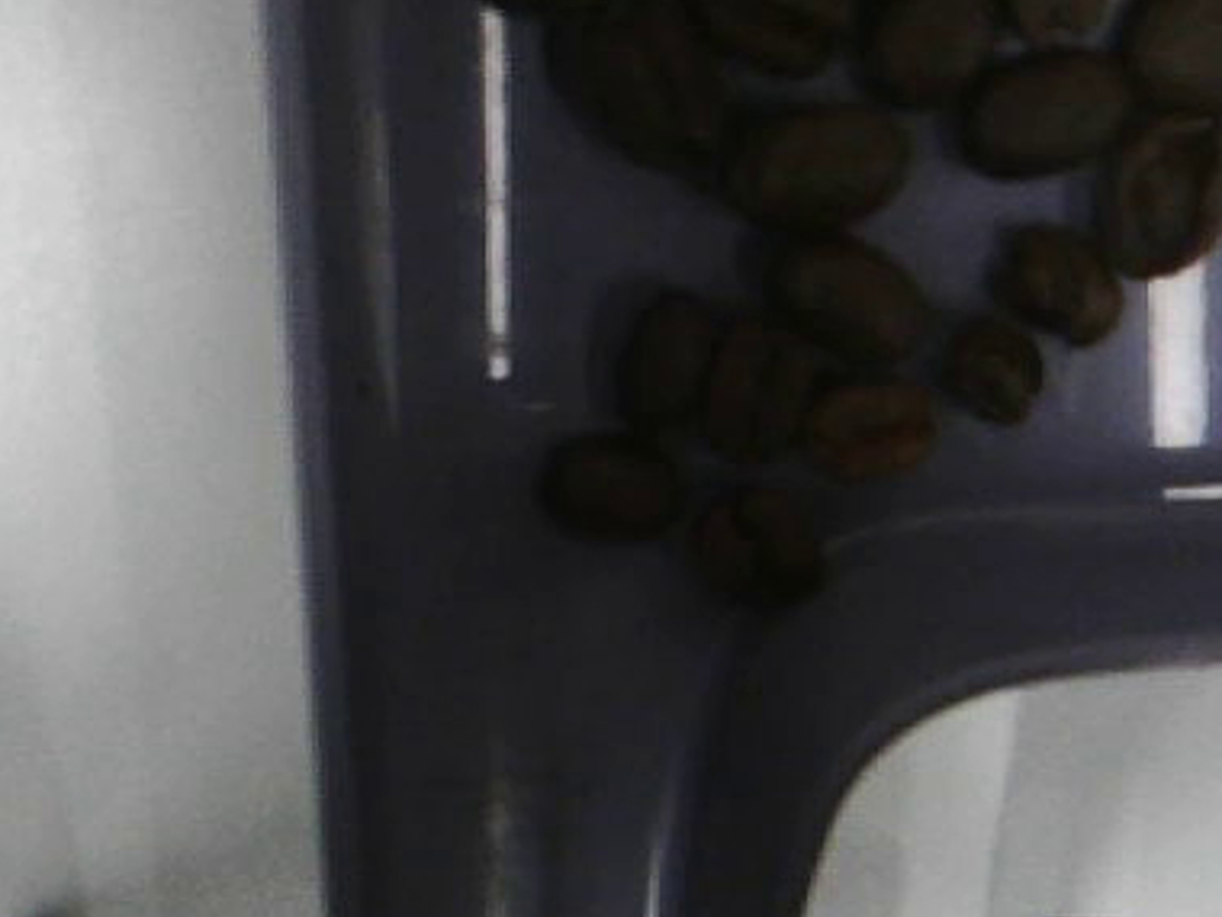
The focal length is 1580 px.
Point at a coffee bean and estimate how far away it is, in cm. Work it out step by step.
Pixel: (879, 181)
Opposite edges: (731, 165), (911, 165)
Apparent size = 911 - 731 = 180 px
Physical size: about 1.4 cm
Distance = focal length * physical size / apparent size = 1580 * 1.4 / 180 = 12.3 cm
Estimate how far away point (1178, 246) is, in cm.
12.4
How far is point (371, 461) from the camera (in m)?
0.125
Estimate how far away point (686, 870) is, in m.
0.145
